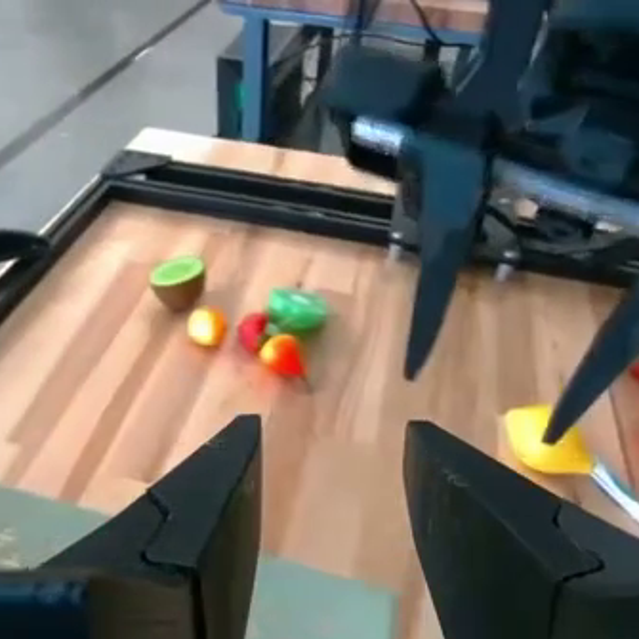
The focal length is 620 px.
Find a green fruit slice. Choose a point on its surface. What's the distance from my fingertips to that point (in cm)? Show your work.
Where the fingertips would meet: pixel (333, 456), depth ≈ 11.0 cm
Green fruit slice: pixel (178, 269), depth ≈ 53.2 cm
Forward = object depth − fingertip depth = 53.2 − 11.0 = 42.2 cm
Right of the fingertips ≈ -9.5 cm
Down from the fingertips ≈ -8.7 cm
Distance = √(forward² + right² + down²) = √(42.2² + (-9.5)² + (-8.7)²) = 44.1 cm
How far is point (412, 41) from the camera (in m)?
1.42
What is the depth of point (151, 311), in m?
0.54
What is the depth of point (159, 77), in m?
3.32
